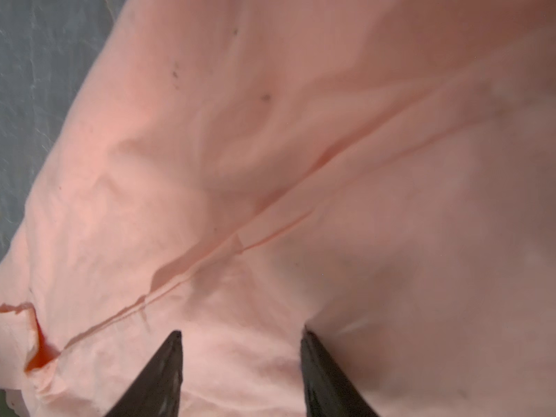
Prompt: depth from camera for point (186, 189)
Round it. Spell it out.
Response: Ten centimetres

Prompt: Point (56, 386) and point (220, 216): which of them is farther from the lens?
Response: Point (56, 386)

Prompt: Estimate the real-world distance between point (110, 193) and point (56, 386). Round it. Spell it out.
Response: Twenty-two centimetres

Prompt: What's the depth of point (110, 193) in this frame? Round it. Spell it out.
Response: Eleven centimetres

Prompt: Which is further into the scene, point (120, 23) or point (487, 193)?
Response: Point (120, 23)

